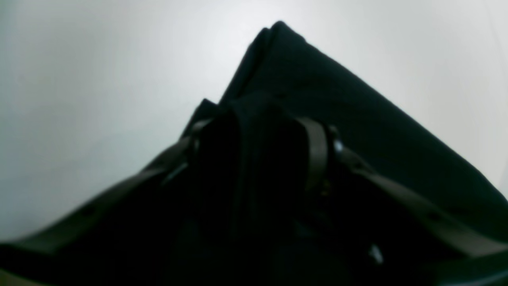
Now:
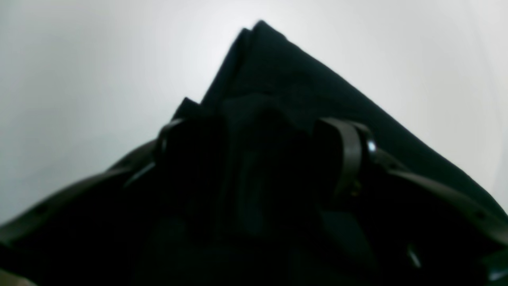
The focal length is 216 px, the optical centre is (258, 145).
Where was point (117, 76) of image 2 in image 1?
[158, 31]
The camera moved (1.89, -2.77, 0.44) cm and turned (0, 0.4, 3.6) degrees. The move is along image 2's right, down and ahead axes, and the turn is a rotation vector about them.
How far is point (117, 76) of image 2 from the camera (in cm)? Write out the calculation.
Match in image 1: (158, 31)
Lens distortion: small
Corrected for the turn = (158, 31) rotated by (0, -0.4, -3.6) degrees = (149, 37)
Shift in y = 37 - 76 = -39 px
Pixels from centre = 37 - 145 = -108 px
Depth = (focal length * move down - pixels from centre * move ahead) / shift = (216 * (-2.77) - (-108) * 0.44) / (-39) = (-598.32 - (-47.52)) / (-39) = -550.8 / (-39) = 14.1 cm
